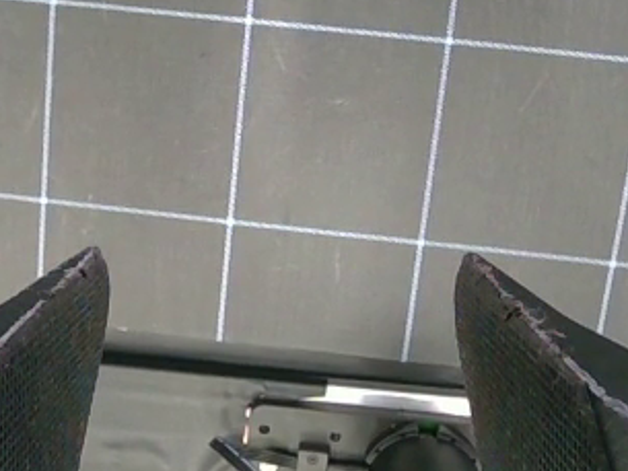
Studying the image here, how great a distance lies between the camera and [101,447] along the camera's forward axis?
476 mm

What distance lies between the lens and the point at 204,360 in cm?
46.8

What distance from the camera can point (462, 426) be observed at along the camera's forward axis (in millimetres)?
455

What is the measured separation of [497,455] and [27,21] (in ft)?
1.23

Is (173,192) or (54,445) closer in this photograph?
(54,445)

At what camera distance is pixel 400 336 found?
457 millimetres

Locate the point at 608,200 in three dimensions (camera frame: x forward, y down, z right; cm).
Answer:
(43.3, -1.9, 15.7)

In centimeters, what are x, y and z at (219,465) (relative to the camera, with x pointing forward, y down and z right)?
(47.7, 13.3, -5.5)

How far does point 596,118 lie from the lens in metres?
0.42

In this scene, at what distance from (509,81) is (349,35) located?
3.43 inches

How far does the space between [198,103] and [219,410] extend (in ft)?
0.58

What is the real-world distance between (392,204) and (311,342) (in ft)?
0.30

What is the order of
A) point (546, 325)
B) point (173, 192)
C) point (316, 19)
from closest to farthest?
point (546, 325)
point (316, 19)
point (173, 192)

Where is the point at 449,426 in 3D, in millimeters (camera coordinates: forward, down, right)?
(453, 104, 74)

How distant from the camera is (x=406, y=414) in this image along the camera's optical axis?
0.46 meters

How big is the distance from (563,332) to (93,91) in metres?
0.36

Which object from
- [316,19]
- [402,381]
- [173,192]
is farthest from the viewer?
[402,381]

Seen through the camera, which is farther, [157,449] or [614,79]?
[157,449]

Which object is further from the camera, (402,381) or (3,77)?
(402,381)

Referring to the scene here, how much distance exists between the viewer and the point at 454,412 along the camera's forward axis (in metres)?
0.46

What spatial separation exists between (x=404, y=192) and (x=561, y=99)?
0.10m

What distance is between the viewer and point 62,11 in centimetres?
41.5

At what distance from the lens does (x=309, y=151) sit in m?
0.43
